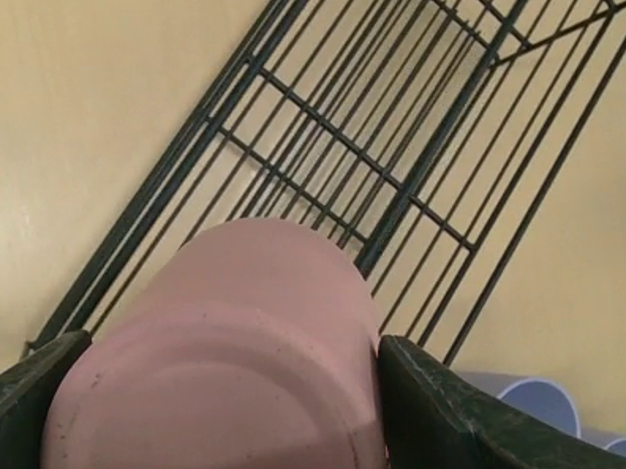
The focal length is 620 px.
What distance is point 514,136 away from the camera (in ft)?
1.975

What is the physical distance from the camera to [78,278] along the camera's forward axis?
0.436 meters

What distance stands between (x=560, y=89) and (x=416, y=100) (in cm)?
16.5

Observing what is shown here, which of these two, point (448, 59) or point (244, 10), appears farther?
point (448, 59)

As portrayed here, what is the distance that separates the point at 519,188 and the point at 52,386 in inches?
21.75

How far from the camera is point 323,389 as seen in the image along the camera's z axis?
0.110 m

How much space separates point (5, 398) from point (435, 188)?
484 mm

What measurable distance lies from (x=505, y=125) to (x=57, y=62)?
0.395 meters

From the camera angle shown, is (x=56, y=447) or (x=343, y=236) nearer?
(x=56, y=447)

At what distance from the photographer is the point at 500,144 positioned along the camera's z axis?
595 mm

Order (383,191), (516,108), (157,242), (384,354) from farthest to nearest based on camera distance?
1. (516,108)
2. (383,191)
3. (157,242)
4. (384,354)

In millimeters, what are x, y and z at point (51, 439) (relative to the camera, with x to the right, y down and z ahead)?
(-48, 38, 107)

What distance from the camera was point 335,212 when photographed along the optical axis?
0.521 m

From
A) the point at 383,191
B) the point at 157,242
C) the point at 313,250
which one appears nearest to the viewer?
the point at 313,250

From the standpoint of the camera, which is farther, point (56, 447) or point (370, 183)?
point (370, 183)

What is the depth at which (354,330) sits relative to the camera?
0.139 meters

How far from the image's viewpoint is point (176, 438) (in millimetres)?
110

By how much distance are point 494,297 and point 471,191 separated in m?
0.101

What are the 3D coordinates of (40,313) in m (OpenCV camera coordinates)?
(-0.196, 0.056, 0.427)

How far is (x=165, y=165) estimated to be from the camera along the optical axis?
0.462 meters

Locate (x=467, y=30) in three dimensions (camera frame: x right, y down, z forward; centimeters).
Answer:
(13.6, -18.1, 57.7)

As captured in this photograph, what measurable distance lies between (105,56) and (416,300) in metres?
0.326

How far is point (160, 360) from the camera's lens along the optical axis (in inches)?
4.34
